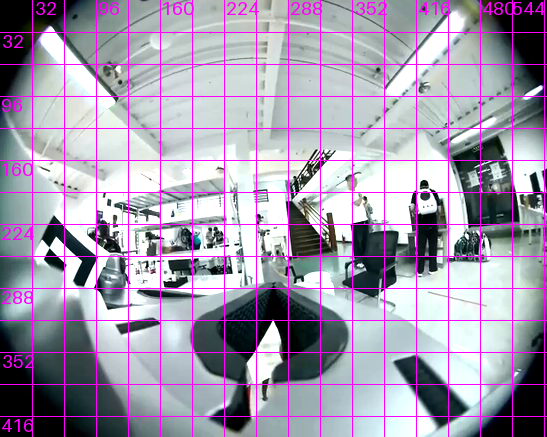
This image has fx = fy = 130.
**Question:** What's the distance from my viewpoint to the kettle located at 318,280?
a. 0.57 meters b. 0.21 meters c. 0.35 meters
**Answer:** a

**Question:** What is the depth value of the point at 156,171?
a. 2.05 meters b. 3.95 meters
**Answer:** b

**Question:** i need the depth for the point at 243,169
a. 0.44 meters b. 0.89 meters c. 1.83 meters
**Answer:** c

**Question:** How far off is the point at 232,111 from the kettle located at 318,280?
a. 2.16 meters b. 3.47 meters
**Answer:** a

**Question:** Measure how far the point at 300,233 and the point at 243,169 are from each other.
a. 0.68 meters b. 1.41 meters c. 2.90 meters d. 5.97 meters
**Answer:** c

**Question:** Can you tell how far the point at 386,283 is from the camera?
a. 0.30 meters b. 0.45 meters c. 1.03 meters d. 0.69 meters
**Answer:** c

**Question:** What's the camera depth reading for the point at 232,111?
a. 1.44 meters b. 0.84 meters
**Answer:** a

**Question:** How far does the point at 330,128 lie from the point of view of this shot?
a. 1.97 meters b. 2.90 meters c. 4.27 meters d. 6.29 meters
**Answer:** a

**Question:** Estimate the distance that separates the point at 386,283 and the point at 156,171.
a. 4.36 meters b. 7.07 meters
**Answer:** b

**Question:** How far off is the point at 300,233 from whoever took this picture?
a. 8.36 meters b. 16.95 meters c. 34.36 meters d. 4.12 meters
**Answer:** d

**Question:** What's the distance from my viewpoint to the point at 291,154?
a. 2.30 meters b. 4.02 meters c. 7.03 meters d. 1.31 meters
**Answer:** c

